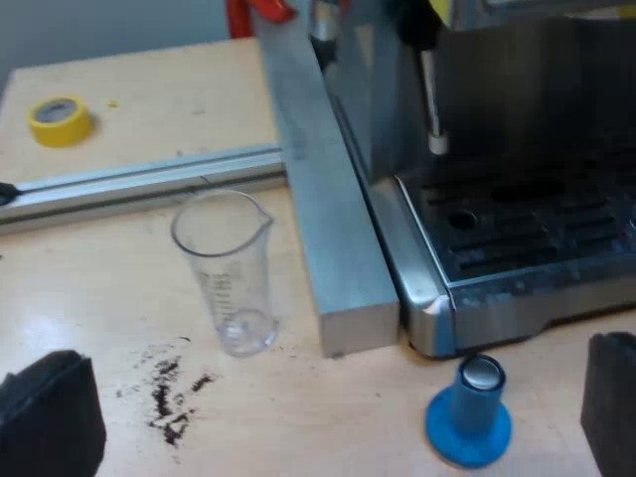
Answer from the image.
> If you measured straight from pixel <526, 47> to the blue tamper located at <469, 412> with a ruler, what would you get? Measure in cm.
23.6cm
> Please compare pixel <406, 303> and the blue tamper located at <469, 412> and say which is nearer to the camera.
the blue tamper located at <469, 412>
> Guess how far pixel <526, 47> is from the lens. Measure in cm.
39.5cm
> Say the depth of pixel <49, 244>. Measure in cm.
49.3cm
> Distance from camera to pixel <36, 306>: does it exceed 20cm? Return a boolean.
true
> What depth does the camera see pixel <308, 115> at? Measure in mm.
514mm
